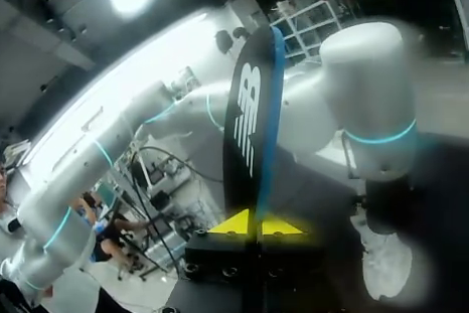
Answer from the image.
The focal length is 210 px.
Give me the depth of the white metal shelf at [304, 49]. 4.109 meters.
